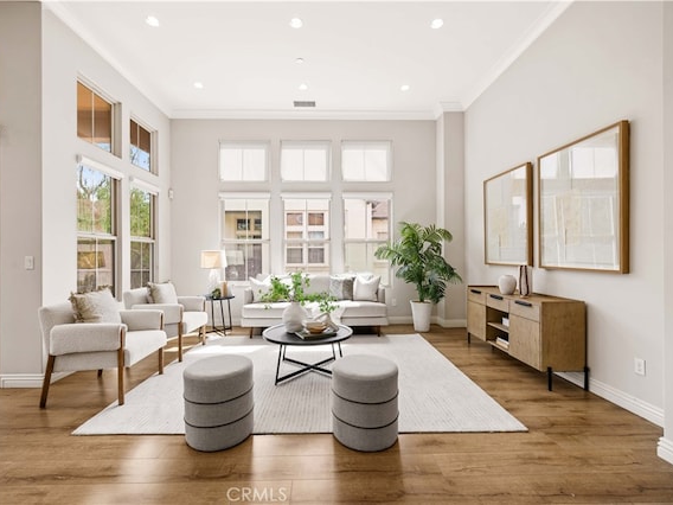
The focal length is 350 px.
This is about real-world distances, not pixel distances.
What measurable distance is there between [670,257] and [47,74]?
5.07m

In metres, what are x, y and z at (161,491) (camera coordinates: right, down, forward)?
(-0.89, 1.22, 1.76)

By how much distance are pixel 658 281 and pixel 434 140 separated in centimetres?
426

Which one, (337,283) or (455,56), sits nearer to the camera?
(455,56)

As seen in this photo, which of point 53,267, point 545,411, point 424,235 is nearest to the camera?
point 545,411

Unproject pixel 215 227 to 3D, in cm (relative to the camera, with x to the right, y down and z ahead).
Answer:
(-208, -44, 592)

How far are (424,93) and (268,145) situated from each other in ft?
8.75

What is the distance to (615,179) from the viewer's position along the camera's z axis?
277 centimetres

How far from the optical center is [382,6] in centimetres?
338

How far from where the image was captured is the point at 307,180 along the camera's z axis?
6.06 metres

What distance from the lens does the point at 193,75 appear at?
15.3ft

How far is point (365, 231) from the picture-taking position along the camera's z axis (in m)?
6.13

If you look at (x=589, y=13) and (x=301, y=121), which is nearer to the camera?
(x=589, y=13)

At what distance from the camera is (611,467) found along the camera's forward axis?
2013mm

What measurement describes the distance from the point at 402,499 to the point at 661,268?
2.33m

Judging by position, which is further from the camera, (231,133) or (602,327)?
(231,133)

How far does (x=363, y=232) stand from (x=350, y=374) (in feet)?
13.6

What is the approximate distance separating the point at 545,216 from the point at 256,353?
3.53m

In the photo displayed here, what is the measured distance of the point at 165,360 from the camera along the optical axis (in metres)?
3.95

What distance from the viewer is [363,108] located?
19.1 ft

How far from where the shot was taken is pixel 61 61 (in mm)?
3388

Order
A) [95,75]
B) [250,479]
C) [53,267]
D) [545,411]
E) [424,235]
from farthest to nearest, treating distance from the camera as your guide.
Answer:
[424,235]
[95,75]
[53,267]
[545,411]
[250,479]

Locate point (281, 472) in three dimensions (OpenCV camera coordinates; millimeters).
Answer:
(-307, 1217, 1928)
